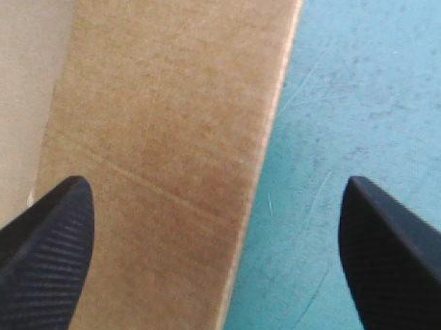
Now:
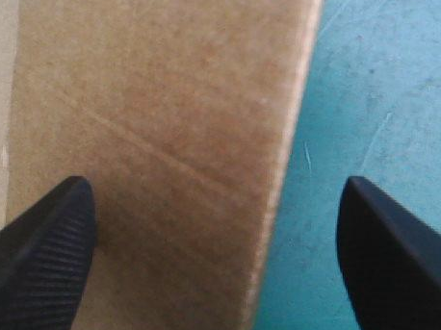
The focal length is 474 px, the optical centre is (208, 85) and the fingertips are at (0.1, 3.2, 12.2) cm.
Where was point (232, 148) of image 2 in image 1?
[219, 190]
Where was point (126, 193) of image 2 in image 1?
[140, 223]
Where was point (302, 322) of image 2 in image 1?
out of view
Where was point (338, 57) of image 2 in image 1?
[293, 128]
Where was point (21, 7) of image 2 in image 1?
[56, 87]
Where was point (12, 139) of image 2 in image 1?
[39, 186]
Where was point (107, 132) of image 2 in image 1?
[127, 180]
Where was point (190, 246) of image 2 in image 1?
[187, 256]
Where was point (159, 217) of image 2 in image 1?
[165, 238]
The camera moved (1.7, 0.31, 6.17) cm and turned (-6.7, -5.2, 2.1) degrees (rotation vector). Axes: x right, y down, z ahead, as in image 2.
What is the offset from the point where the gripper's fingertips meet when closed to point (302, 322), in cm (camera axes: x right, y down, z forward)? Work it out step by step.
Same point in image 1: out of view, so can't triangulate
Depth: about 20.8 cm
Right of the camera = (x - centre x) * depth / focal length = (302 - 208) * 20.8 / 474 = 4.1 cm
Down from the camera = (y - centre y) * depth / focal length = (322 - 85) * 20.8 / 474 = 10.4 cm
From the fingertips = (right, down, depth) - fingertips = (4.1, 10.4, 20.8) - (0.1, 3.2, 12.2) = (4.0, 7.2, 8.6) cm
Between the fingers? no
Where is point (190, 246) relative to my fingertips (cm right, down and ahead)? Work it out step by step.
Same point in image 1: (187, 256)
Lens distortion: small
With the camera's turn undone = (187, 256) rotated by (6.7, 5.2, -2.1) degrees = (235, 196)
Shift in y = 196 - 246 = -50 px
Pixels from centre = 196 - 85 = 111 px
Depth = (focal length * move down - pixels from centre * move ahead) / shift = (474 * 0.31 - 111 * 6.17) / (-50) = (146.94 - 684.87) / (-50) = -537.93 / (-50) = 10.8 cm
Right of the camera = (x - centre x) * depth / focal length = (190 - 208) * 10.8 / 474 = -0.4 cm
Down from the camera = (y - centre y) * depth / focal length = (246 - 85) * 10.8 / 474 = 3.7 cm
From the fingertips = (right, down, depth) - fingertips = (-0.4, 3.7, 10.8) - (0.1, 3.2, 12.2) = (-0.5, 0.5, -1.4) cm
Between the fingers? yes
